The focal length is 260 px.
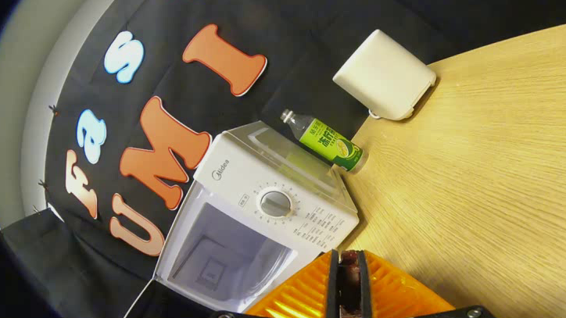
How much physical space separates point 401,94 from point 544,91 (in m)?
0.27

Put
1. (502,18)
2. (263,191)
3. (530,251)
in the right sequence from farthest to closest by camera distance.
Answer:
(502,18), (263,191), (530,251)

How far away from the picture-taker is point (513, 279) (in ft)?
0.30

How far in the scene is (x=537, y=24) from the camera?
32.2cm

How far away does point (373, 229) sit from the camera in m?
0.32

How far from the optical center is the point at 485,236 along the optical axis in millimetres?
140

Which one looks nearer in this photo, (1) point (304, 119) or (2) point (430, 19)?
(1) point (304, 119)

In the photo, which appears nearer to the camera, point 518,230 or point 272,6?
point 518,230

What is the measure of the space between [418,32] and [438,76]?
457 millimetres

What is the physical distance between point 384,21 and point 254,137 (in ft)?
2.22

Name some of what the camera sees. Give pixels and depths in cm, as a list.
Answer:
- open microwave (257, 206): 34.3 cm
- dark food (351, 280): 10.9 cm

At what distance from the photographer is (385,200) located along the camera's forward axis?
340mm

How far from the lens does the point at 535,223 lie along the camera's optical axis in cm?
9.9

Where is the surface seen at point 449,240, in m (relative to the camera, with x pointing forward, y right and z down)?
(0.177, 0.142, 0.088)

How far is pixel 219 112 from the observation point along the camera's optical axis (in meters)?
0.81

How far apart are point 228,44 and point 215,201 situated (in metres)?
0.65

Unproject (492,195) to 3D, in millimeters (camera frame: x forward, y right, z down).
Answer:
(155, 172, 40)

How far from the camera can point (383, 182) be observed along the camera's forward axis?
381 millimetres
